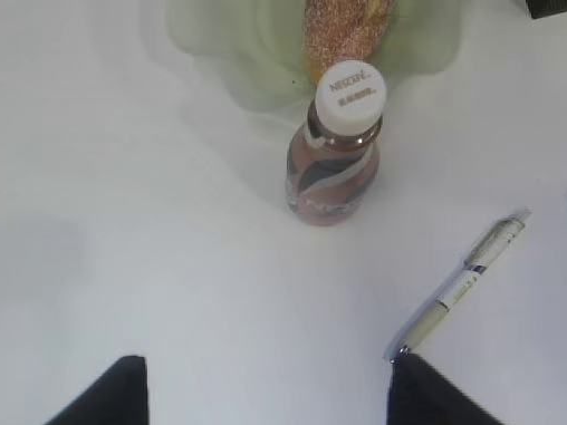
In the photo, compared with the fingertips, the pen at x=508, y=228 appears higher.
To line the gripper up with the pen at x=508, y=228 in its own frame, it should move 0.174 m right and 0.054 m down.
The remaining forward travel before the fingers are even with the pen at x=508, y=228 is 0.271 m.
